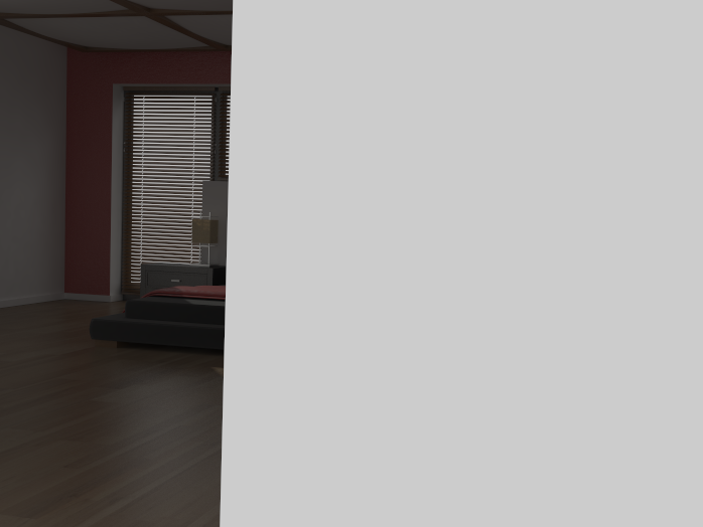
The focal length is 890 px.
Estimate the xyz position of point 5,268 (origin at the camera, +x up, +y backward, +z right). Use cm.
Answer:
(-4, -802, -307)

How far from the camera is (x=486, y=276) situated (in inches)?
54.3

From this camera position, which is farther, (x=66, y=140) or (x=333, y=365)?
(x=66, y=140)

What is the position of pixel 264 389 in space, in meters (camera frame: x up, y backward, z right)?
(-0.21, -1.49, -0.15)

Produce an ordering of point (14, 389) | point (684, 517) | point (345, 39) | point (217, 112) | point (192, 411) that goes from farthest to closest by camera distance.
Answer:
point (217, 112) → point (14, 389) → point (192, 411) → point (345, 39) → point (684, 517)

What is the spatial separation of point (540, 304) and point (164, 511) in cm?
179

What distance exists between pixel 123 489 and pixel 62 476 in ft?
0.88

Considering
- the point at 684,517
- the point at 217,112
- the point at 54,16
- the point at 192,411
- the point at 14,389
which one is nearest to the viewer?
the point at 684,517

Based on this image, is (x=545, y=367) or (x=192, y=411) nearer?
(x=545, y=367)

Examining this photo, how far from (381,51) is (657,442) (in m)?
0.73

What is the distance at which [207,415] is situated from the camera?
13.3 ft

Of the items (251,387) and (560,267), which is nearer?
(560,267)

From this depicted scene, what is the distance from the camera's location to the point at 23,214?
8.23 m

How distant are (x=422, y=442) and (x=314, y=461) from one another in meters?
0.19

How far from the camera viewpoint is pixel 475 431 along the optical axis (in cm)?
140

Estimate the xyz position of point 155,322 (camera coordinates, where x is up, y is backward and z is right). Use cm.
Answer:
(-39, -586, -128)

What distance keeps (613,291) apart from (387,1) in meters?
0.57

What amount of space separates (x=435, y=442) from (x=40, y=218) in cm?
773

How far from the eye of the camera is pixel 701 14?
1.28 m

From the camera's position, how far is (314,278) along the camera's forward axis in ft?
4.78

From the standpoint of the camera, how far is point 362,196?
1430 millimetres

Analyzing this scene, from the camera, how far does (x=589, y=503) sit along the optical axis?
1.35 m

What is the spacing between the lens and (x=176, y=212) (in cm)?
880
